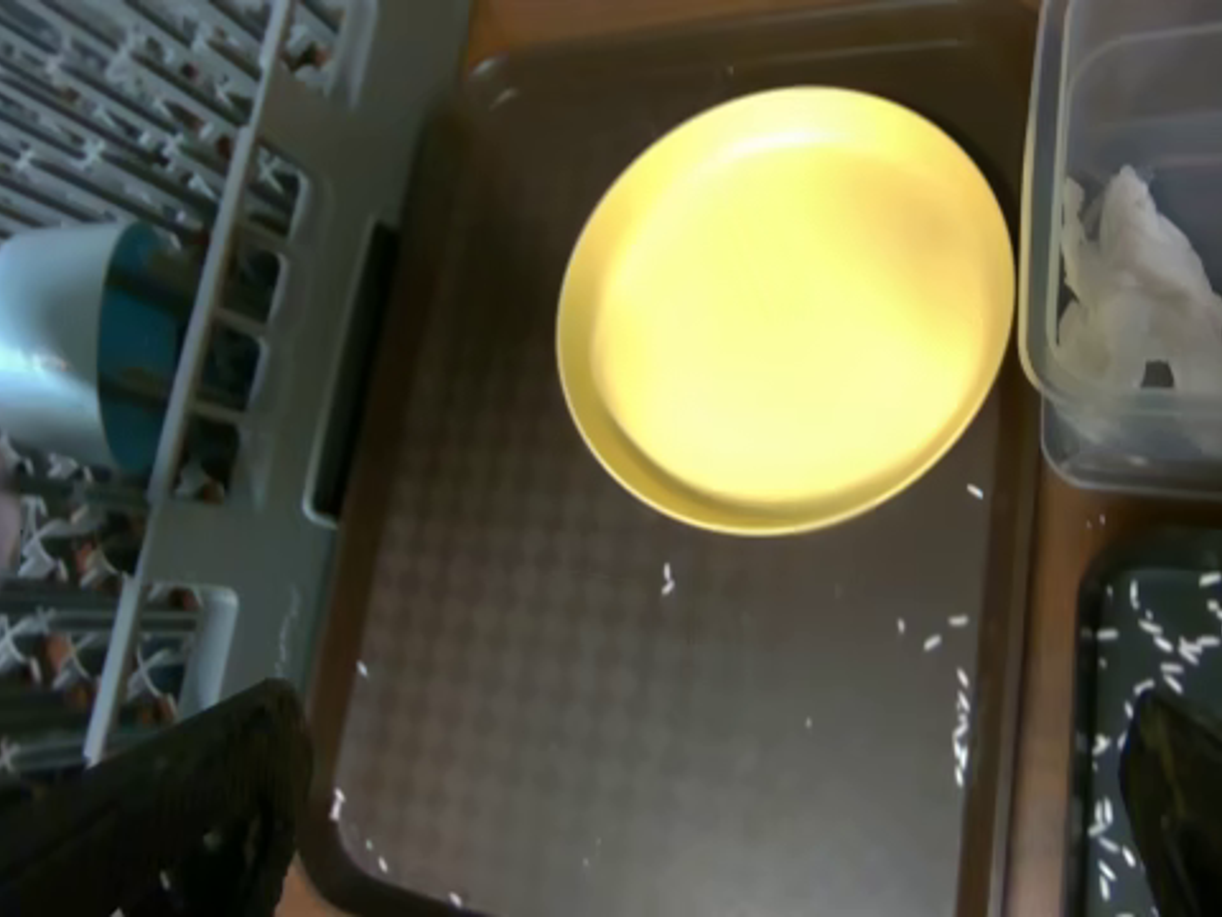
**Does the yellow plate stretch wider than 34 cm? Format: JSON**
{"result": false}

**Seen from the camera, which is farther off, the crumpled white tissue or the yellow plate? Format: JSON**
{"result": "yellow plate"}

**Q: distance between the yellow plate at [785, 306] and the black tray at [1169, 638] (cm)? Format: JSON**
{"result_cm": 18.5}

